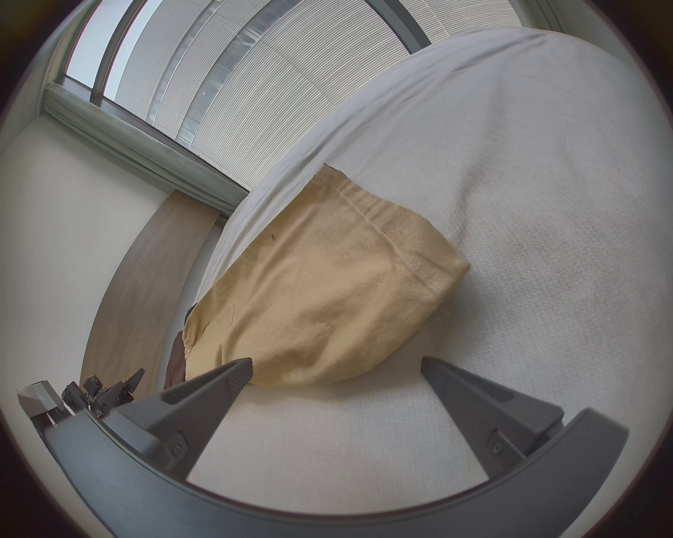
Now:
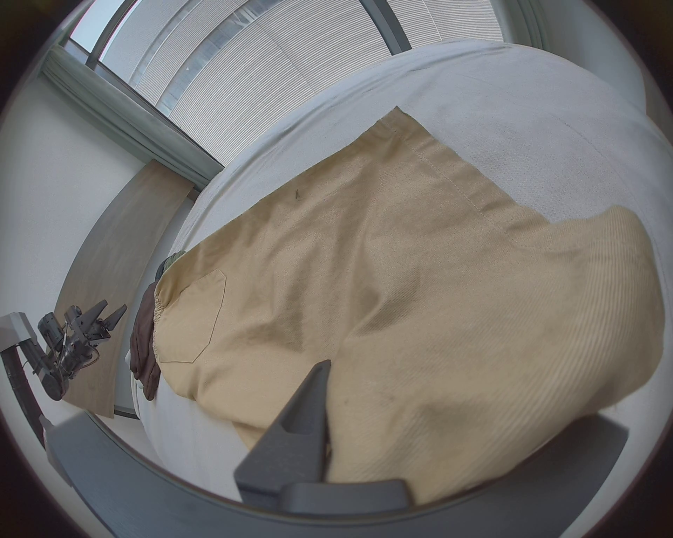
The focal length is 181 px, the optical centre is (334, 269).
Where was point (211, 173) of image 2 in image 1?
[236, 200]
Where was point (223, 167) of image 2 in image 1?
[247, 193]
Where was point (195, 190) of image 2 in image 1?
[222, 218]
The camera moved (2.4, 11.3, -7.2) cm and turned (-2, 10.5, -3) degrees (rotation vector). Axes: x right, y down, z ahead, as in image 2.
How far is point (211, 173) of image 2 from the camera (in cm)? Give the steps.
Match in image 1: (236, 200)
Lens distortion: too large to triangulate
Estimated depth ≈ 104.6 cm
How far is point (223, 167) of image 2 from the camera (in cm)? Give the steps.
Match in image 1: (247, 193)
Lens distortion: too large to triangulate
Estimated depth ≈ 106.2 cm
